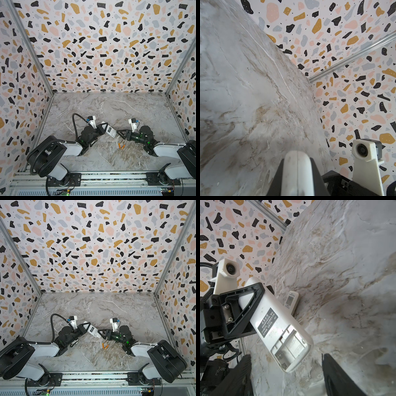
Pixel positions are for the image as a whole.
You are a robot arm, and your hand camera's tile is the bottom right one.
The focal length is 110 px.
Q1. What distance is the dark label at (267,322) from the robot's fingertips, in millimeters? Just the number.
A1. 60

